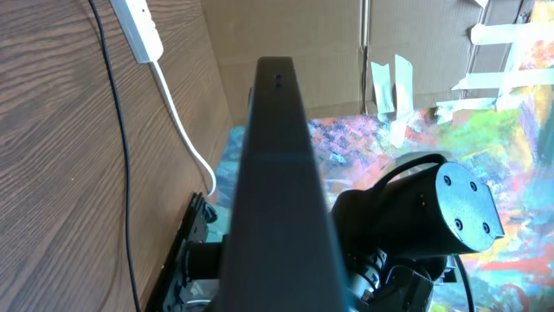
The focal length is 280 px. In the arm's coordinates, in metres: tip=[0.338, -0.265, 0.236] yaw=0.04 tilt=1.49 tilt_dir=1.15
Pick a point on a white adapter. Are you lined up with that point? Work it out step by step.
White adapter: pixel (147, 47)
Spot straight below the gripper: left of the image
Error right in the image ≈ 0.110 m
Error up in the image ≈ 0.367 m
Image right, in the arm's axes = (cos(yaw), sin(yaw)) = (cos(0.04), sin(0.04)) = (0.999, 0.040)
Image up, in the arm's axes = (-sin(yaw), cos(yaw)) = (-0.040, 0.999)
Move = error right × image right + error up × image up = 0.110 × (0.999, 0.040) + 0.367 × (-0.040, 0.999) = (0.095, 0.371) m
Goal = tip + move = (0.338, -0.265) + (0.095, 0.371) = (0.433, 0.106) m
Distance to move = √(0.095² + 0.371²) = 0.383 m
Lined up (within 0.02 m)? 0.383 ≥ 0.02, so no
